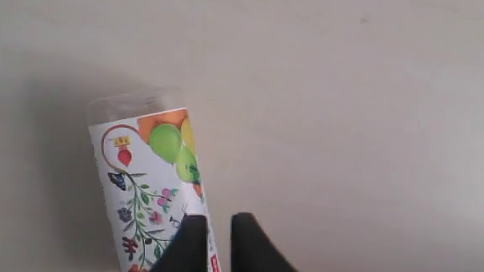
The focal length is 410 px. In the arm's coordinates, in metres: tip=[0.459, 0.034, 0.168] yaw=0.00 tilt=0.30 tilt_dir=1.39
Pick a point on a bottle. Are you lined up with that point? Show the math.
Bottle: pixel (142, 135)
Spot straight below the gripper: (200, 169)
Gap right in the picture ~ -0.036 m
Gap up in the picture ~ 0.022 m
Picture right, in the arm's axes = (cos(yaw), sin(yaw)) = (cos(0.00), sin(0.00)) = (1.000, 0.000)
Picture up, in the arm's axes = (-sin(yaw), cos(yaw)) = (0.000, 1.000)
Move = gap right * picture right + gap up * picture up = -0.036 * (1.000, 0.000) + 0.022 * (0.000, 1.000) = (-0.036, 0.022) m
New position = tip + move = (0.459, 0.034) + (-0.036, 0.022) = (0.423, 0.056) m
Distance to move = sqrt((-0.036)**2 + 0.022**2) = 0.042 m
Lined up (within 0.02 m)? 0.042 >= 0.02, so no
